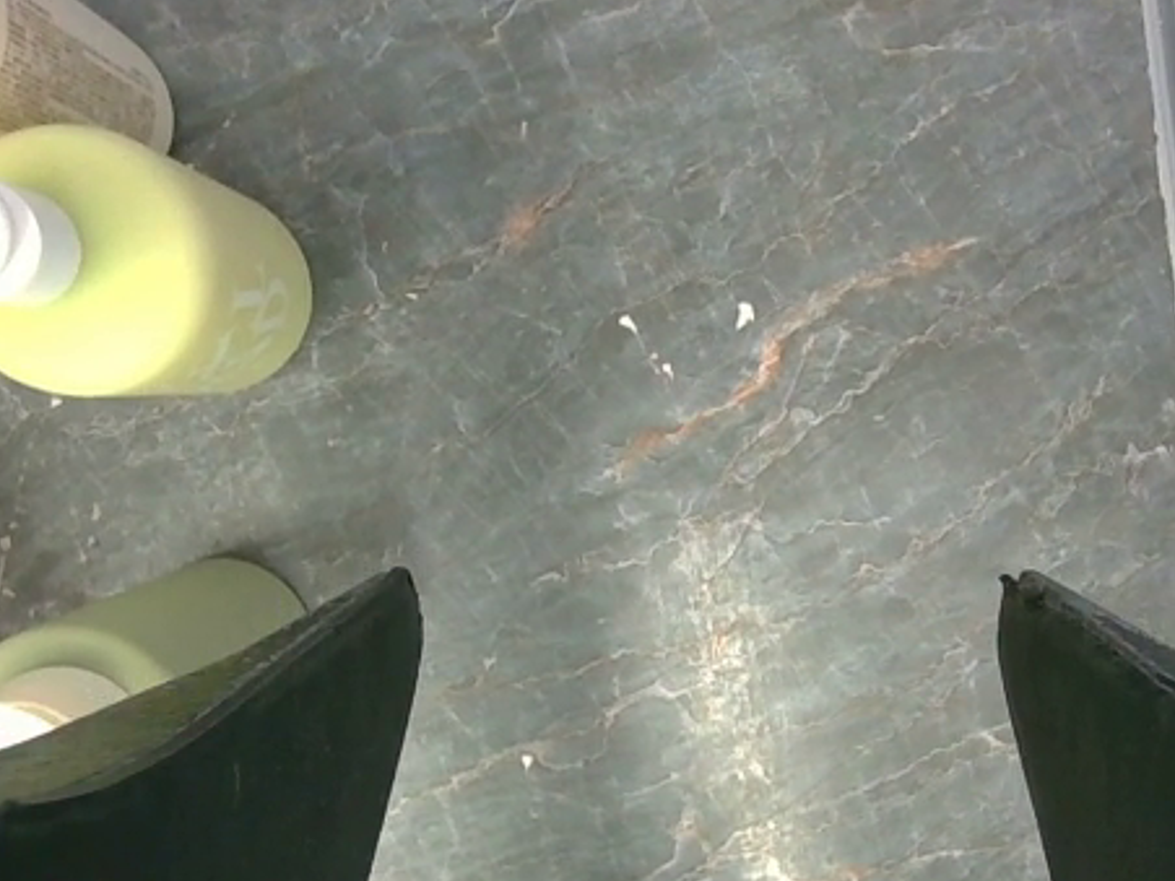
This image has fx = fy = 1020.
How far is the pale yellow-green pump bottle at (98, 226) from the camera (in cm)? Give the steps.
Real size ≈ 7.4 cm
Endpoints: (98, 131), (98, 396)
Size in pixels = 396 − 131 = 265 px
Distance from the camera = focal length × real size ÷ size in pixels = 1020 × 7.4 ÷ 265 = 28.5 cm
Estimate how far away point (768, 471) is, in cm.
42.2
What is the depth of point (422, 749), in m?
0.420
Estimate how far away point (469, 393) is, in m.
0.408
